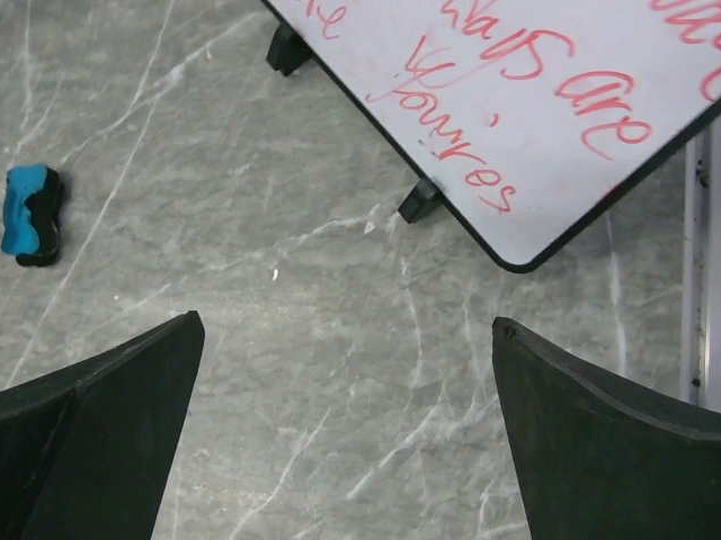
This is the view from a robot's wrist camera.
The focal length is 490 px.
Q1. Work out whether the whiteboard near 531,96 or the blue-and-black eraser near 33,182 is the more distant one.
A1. the blue-and-black eraser

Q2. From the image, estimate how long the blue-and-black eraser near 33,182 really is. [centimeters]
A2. approximately 8.1 centimeters

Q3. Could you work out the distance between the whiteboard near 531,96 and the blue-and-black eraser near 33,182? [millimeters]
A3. approximately 368 millimeters

